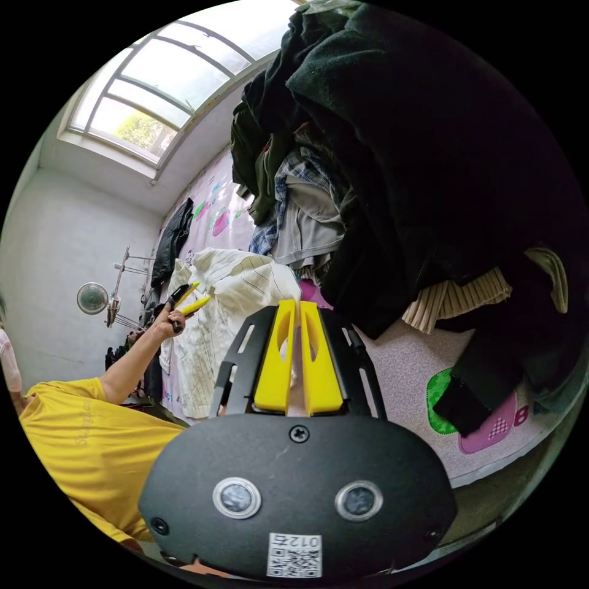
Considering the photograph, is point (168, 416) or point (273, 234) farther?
point (168, 416)

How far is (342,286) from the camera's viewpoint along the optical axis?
259 millimetres

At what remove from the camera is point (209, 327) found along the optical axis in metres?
0.492

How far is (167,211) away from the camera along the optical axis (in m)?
1.602

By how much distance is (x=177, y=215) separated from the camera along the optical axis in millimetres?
969

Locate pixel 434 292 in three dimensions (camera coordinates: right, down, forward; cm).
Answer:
(18.1, -1.1, 18.4)

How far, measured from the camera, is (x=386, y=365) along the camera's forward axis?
245 millimetres

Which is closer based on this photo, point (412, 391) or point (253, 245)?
point (412, 391)

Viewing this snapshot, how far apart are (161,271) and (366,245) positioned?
1.086m

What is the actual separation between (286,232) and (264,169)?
149 millimetres

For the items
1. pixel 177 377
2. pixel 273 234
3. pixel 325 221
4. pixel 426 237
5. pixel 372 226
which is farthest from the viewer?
pixel 177 377

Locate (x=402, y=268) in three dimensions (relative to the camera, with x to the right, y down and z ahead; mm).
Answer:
(133, -41, 190)

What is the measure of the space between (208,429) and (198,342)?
1.853 feet

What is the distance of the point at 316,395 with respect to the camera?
6.2 centimetres

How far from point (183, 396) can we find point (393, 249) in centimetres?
80.0

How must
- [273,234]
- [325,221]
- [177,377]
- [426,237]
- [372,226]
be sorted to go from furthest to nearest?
[177,377] > [273,234] > [325,221] > [372,226] > [426,237]

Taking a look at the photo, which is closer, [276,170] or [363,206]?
[363,206]

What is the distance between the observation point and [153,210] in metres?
1.491

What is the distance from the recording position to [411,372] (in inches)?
8.73

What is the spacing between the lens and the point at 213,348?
464 mm

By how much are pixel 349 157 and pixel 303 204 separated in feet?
0.517

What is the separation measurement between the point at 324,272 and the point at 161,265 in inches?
40.00

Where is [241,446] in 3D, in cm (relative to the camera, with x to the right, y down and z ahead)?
(-1.7, 4.4, 3.9)
